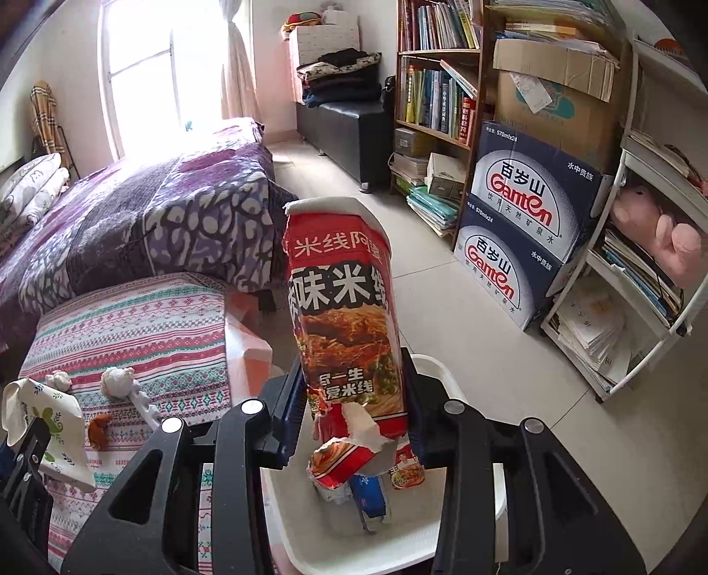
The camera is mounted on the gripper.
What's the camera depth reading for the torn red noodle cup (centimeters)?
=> 8.6 centimetres
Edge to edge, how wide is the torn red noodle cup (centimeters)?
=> 3.4 centimetres
